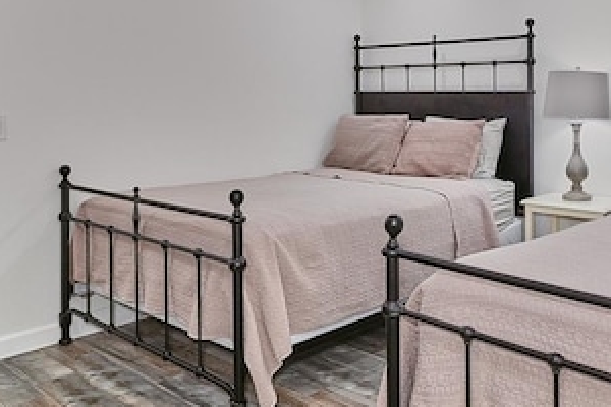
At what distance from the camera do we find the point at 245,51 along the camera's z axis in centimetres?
452

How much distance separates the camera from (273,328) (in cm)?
270

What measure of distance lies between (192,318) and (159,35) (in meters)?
1.95

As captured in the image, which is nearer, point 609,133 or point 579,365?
point 579,365

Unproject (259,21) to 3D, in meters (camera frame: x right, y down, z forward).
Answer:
(-0.31, -1.31, 4.57)

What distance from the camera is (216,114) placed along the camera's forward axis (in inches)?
174

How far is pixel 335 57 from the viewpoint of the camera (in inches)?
201

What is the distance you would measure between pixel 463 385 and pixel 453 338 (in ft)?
0.43

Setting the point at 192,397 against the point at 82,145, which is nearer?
the point at 192,397

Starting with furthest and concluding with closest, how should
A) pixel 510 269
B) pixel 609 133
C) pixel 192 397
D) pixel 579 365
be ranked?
pixel 609 133 > pixel 192 397 > pixel 510 269 > pixel 579 365

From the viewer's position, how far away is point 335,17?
16.5ft

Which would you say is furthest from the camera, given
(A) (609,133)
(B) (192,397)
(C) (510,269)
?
(A) (609,133)

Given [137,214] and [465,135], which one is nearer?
[137,214]

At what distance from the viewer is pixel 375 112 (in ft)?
16.7

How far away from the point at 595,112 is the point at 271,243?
211cm

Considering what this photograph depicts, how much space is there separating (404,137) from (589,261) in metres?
2.68

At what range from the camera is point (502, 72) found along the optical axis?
4.25 metres

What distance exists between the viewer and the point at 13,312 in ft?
12.4

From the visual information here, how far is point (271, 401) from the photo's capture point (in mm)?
2661

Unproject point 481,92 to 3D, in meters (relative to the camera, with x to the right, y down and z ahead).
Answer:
(1.26, -0.79, 4.35)

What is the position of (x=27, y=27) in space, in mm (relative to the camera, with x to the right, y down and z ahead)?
(-1437, -955, 3660)

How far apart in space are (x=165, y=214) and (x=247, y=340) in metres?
0.85

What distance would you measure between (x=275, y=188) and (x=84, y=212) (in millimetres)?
1020
